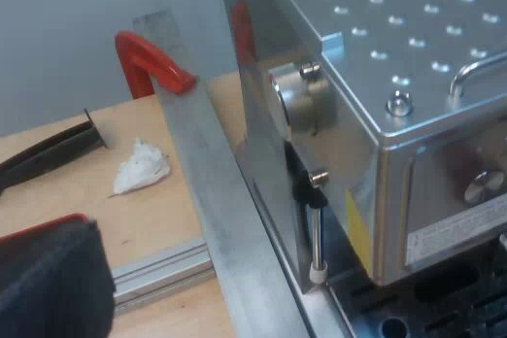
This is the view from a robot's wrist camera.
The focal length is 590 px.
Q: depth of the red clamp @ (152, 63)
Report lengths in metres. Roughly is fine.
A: 0.65m
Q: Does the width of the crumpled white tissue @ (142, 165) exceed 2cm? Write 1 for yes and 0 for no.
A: 1
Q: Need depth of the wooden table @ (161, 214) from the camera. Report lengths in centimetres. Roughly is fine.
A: 59cm
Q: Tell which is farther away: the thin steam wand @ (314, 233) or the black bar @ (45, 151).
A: The black bar
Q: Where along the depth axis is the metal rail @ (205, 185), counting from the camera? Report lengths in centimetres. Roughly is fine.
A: 55cm
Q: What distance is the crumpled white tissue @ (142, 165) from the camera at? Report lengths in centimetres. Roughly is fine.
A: 60cm
